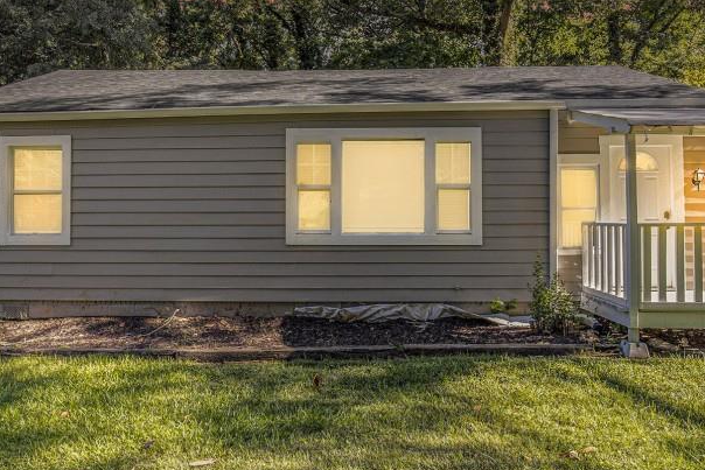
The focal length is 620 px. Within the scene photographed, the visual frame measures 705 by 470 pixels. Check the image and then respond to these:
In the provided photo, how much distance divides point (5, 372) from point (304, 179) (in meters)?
3.98

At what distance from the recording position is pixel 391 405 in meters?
4.27

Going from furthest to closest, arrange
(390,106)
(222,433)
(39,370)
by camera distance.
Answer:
(390,106)
(39,370)
(222,433)

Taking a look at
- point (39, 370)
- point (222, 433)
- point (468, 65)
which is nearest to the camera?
point (222, 433)

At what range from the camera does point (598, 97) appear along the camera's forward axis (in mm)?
7174

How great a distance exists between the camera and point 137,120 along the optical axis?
24.6 feet

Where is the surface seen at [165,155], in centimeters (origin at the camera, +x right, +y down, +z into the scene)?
(-227, -97, 751)

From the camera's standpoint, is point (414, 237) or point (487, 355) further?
point (414, 237)

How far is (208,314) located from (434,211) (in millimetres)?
2982

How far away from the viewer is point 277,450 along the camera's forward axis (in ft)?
11.5

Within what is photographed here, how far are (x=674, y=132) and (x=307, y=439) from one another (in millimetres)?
4418

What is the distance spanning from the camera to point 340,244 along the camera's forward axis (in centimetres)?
741

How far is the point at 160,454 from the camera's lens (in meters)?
3.49

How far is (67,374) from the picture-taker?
5.10 m

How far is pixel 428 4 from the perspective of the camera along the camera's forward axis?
52.2ft

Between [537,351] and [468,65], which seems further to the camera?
[468,65]

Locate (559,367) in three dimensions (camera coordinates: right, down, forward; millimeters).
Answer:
(1686, 1076, 5150)

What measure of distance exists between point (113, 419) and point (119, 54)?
11979mm

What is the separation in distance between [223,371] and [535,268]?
3776 millimetres

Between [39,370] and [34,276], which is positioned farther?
[34,276]

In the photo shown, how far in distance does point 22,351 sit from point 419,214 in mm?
5429

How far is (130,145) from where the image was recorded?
24.7ft

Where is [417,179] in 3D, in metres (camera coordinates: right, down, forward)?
(0.96, -0.84, 9.18)
